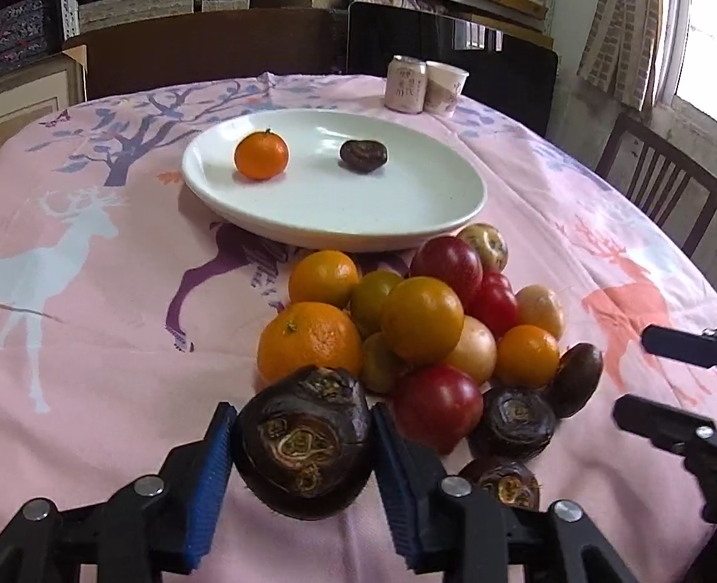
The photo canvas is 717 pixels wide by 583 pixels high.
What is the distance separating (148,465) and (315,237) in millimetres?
150

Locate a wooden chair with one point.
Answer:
(659, 184)

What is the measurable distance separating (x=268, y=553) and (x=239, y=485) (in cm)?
3.1

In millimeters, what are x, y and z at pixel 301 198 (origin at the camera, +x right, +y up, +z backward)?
(-44, 74, -300)

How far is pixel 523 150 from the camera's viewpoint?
499 mm

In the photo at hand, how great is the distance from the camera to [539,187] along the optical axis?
41.4 centimetres

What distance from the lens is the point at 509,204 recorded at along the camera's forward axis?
37.1cm

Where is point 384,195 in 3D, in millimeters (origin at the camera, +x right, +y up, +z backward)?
(23, 82, -324)

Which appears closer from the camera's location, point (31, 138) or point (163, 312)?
point (163, 312)

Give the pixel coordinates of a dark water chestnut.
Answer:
(305, 449)

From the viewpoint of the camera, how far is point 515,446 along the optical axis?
152mm

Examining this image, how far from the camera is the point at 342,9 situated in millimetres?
1167

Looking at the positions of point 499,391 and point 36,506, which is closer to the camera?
point 36,506

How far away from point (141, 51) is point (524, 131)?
3.662 ft

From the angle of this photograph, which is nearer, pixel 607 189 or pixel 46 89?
pixel 607 189

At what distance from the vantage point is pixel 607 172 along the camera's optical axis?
860mm

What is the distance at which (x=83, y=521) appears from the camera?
0.180 feet

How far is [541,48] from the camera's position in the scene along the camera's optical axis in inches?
49.74

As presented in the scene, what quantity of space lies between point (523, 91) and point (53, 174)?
1647 millimetres
